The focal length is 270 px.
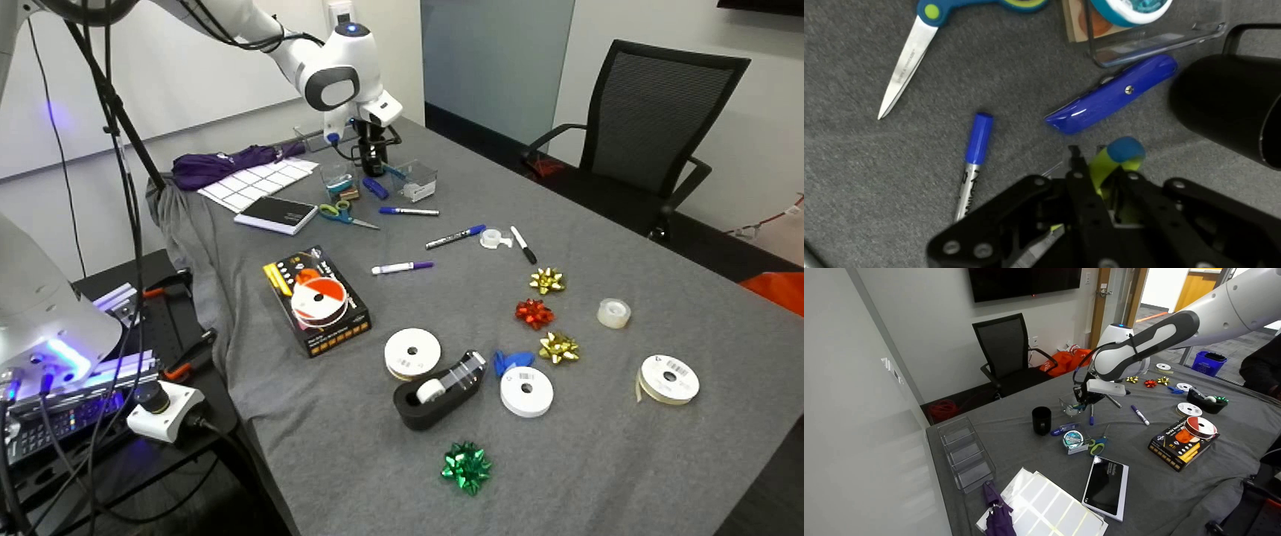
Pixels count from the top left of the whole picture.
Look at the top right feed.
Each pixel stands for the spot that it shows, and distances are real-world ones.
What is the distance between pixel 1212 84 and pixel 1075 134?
129 millimetres

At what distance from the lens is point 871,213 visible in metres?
0.25

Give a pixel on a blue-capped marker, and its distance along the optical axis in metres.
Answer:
(979, 139), 0.237 metres

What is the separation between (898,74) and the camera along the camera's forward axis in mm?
212

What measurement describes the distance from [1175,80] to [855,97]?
0.29 m

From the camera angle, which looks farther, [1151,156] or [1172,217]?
[1151,156]

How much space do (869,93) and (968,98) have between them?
0.07 meters

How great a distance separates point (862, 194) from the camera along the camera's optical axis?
0.803ft

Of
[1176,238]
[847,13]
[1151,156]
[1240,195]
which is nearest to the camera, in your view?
[1176,238]

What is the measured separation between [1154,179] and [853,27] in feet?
1.08

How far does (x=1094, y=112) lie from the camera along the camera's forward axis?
0.845 ft

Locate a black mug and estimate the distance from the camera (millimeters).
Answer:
(1225, 100), 224 millimeters

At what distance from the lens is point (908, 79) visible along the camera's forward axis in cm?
21.6

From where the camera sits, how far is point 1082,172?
0.428 ft

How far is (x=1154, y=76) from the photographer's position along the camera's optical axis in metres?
0.26

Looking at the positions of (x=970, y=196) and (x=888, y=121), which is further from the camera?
(x=970, y=196)

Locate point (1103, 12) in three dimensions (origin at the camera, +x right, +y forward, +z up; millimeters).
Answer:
(43, 190, 85)

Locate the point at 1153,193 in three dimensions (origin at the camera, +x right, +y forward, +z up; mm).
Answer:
(44, 109, -23)

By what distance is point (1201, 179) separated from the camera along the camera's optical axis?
13.84 inches

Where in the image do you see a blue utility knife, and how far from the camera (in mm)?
(1113,97), 257 mm
